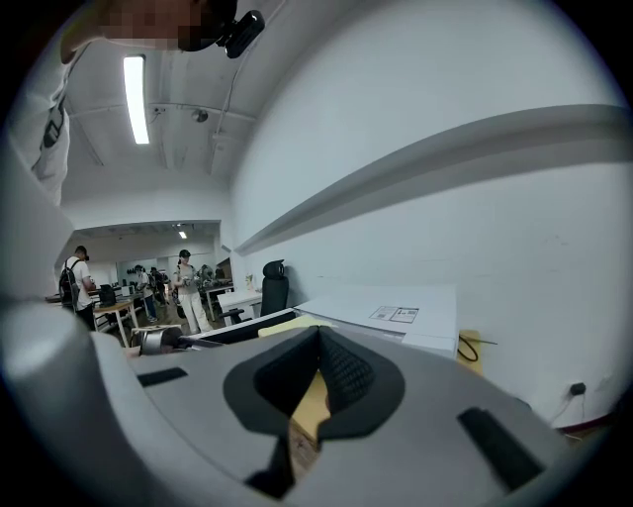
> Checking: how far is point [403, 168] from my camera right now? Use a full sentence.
The distance from the camera to point [403, 168] comes out to 0.588 m.
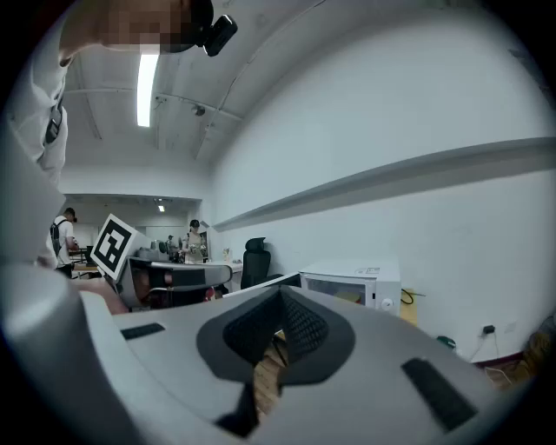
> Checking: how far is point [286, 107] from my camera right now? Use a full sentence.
The distance from the camera to point [286, 107] comes out to 1.142 m.
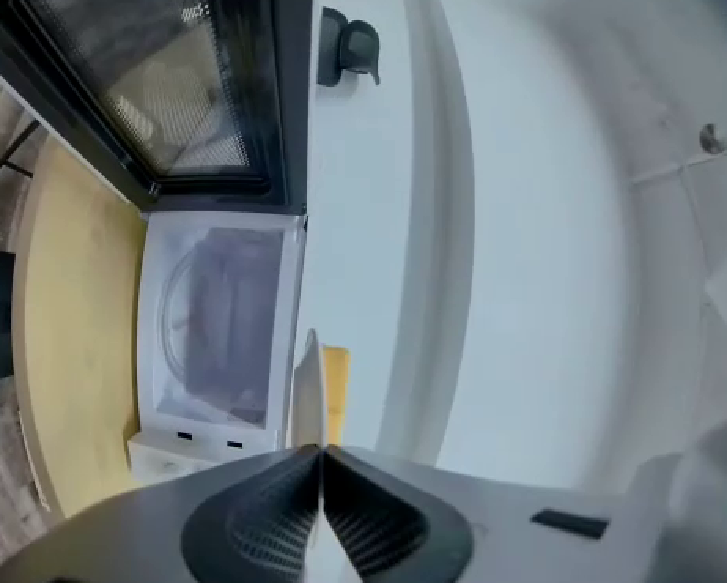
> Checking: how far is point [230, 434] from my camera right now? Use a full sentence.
The distance from the camera to point [230, 434] comes out to 0.255 m.
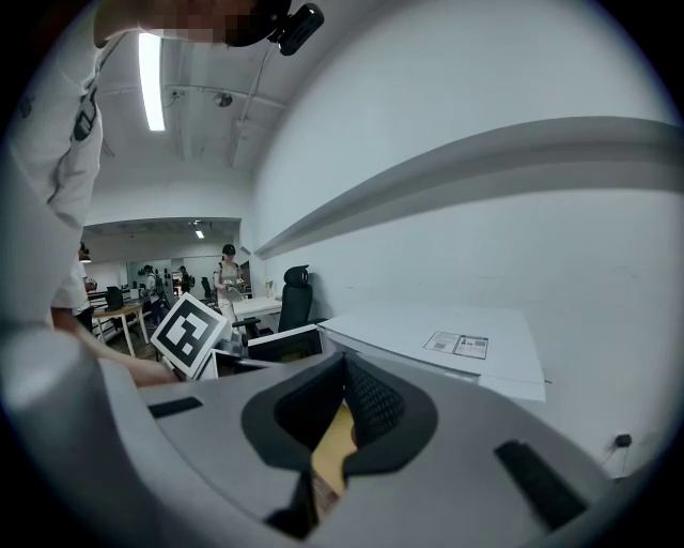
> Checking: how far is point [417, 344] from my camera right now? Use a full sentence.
The distance from the camera to point [417, 344] comes out to 0.244 m.
